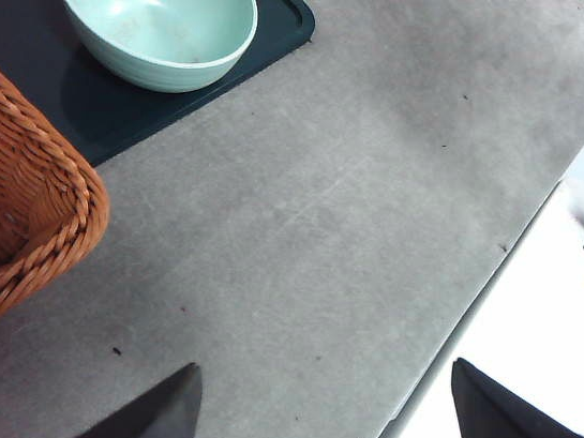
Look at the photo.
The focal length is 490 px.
How far forward of the tool tip is the rectangular tray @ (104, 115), along the tool axis?
[A] 17 inches [B] 9 inches [C] 5 inches
-> [B]
Camera view: the rectangular tray left or right of the gripper?
[A] left [B] right
-> [A]
How far is the pale teal bowl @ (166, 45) beyond where the jaws currently end, along the gripper axis?
[A] 6 inches [B] 11 inches [C] 4 inches
-> [B]
Could you tell me the side and height adjustment to line the gripper up with the pale teal bowl?
[A] right: 5 inches, then down: 4 inches [B] left: 5 inches, then up: 4 inches [C] right: 5 inches, then up: 4 inches [D] left: 5 inches, then down: 4 inches
-> [B]
